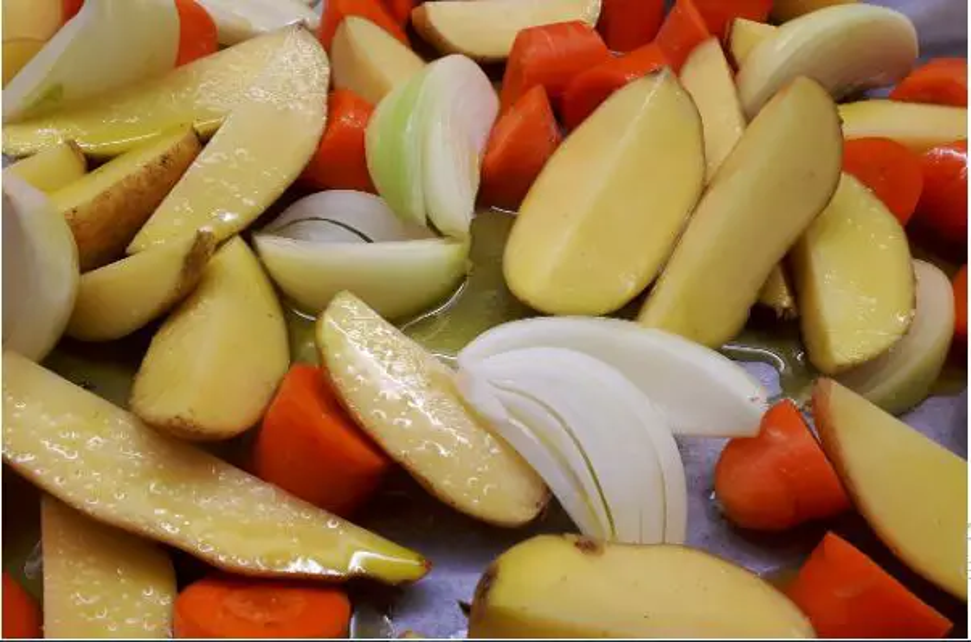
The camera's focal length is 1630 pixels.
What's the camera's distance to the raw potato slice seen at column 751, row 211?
about 41.3cm

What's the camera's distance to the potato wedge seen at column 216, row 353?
about 38.4cm

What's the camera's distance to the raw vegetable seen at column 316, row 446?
about 37.3cm

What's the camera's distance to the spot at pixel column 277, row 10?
about 51.2cm

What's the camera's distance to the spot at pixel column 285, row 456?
about 37.5cm

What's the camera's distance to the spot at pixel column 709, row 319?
about 41.0cm

